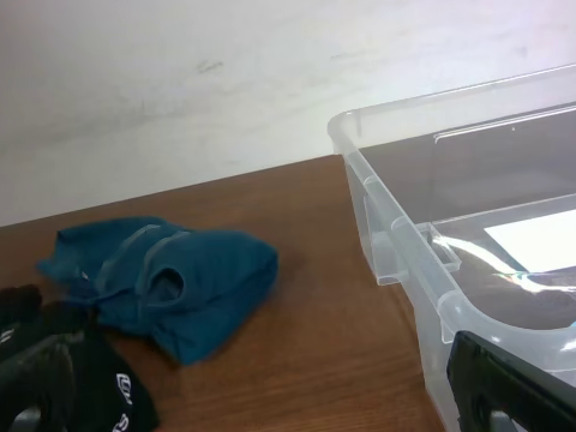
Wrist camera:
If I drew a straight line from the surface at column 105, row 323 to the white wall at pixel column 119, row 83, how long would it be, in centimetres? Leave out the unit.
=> 35.5
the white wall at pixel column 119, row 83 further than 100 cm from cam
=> no
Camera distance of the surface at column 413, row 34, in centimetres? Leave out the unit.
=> 55.6
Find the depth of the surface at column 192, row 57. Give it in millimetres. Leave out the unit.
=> 534
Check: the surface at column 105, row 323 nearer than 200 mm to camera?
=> no
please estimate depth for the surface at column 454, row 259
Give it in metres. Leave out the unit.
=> 0.365
